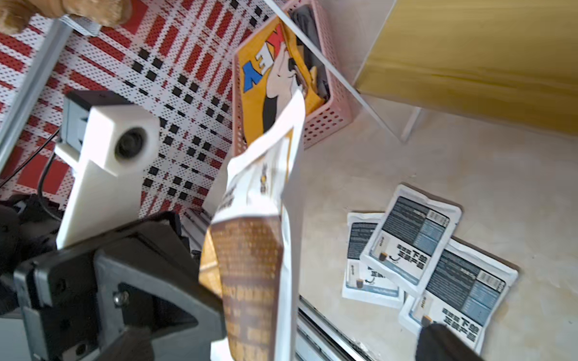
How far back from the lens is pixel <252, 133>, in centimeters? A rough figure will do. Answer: approx. 69cm
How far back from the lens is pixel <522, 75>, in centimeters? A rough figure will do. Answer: approx. 29cm
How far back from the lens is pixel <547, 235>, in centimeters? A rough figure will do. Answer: approx. 38cm
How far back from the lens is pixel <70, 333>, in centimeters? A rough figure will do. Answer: approx. 18cm
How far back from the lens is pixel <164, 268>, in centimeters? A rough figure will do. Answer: approx. 18cm
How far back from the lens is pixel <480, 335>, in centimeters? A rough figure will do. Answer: approx. 38cm
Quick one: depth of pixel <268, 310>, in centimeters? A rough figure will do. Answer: approx. 12cm
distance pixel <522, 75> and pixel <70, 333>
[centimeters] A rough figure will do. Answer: approx. 38cm
